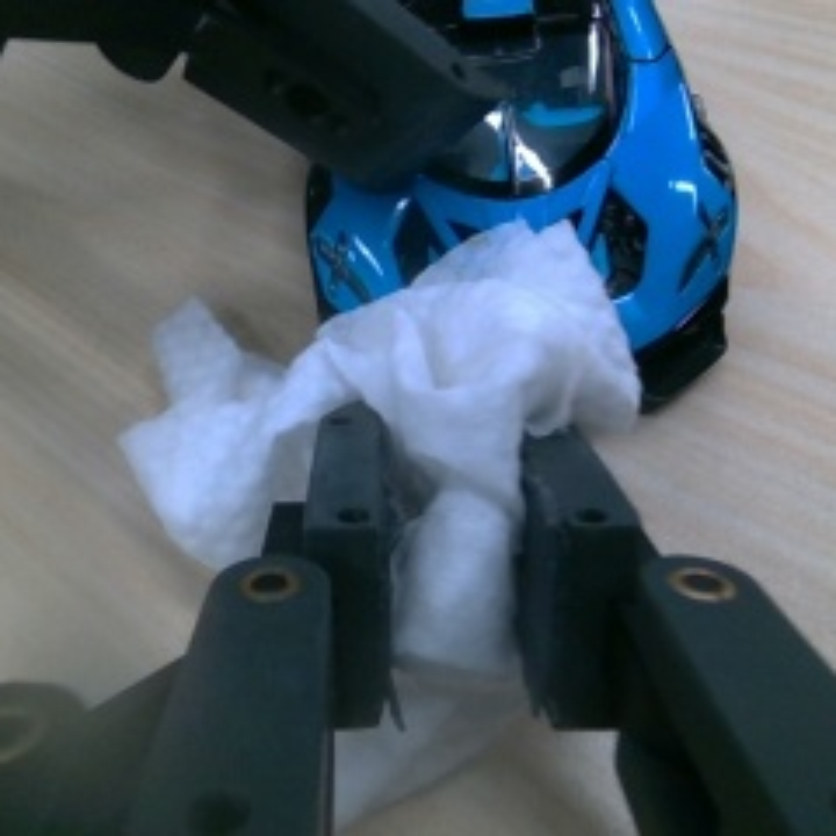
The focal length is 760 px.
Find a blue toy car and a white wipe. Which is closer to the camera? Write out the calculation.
Blue toy car: pixel (593, 151), depth ≈ 12.0 cm
White wipe: pixel (485, 357), depth ≈ 8.5 cm
Depths: 8.5 < 12.0
Closer to the camera: white wipe
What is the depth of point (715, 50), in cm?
16.8
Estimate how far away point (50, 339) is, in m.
0.142
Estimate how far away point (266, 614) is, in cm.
6.2
